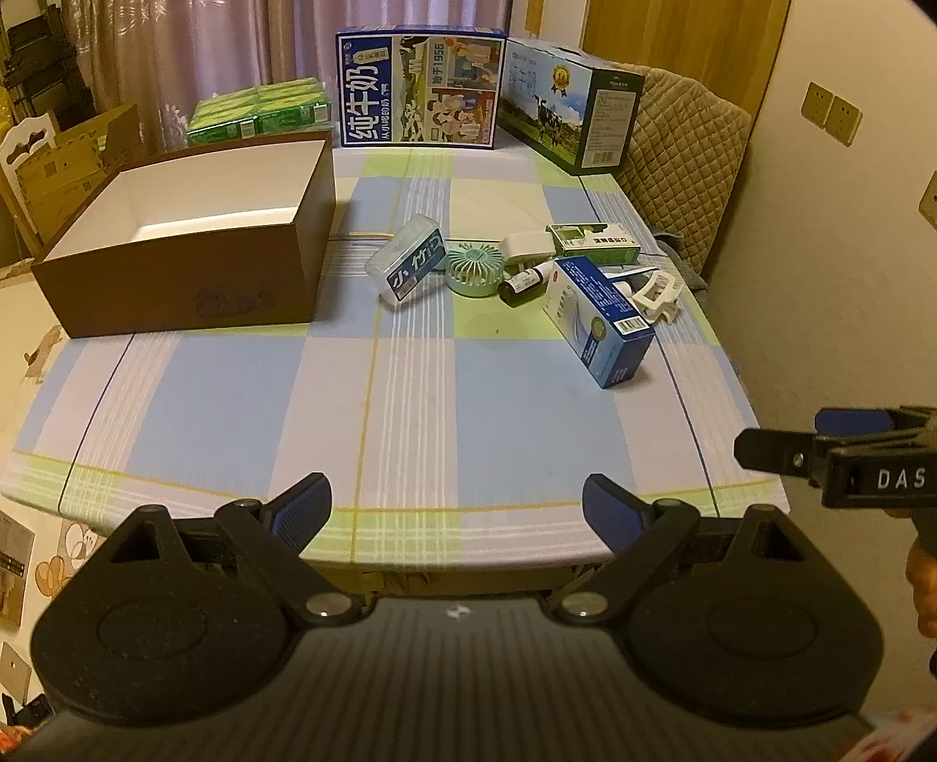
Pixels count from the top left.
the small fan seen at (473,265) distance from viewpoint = 45 centimetres
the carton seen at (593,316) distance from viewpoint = 38 centimetres
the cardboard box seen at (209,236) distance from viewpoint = 33 centimetres
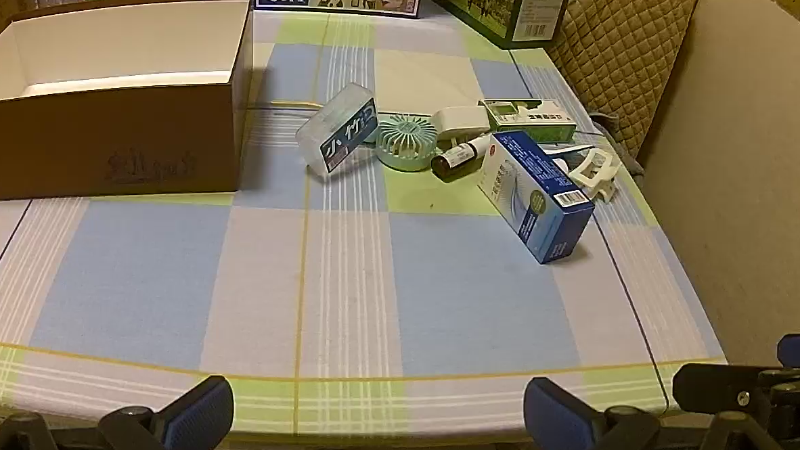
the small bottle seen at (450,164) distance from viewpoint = 50 centimetres
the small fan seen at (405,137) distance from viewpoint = 50 centimetres
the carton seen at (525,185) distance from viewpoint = 44 centimetres
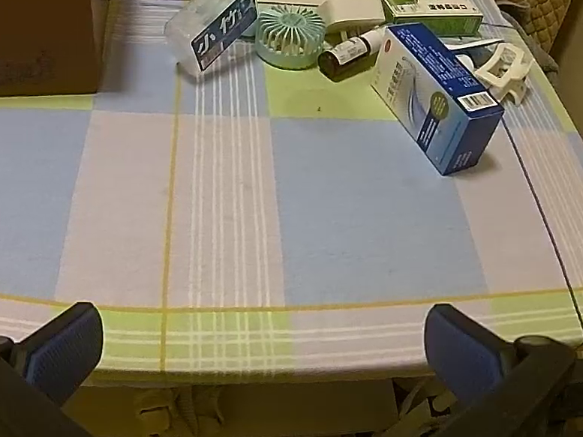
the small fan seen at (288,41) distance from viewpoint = 49 centimetres
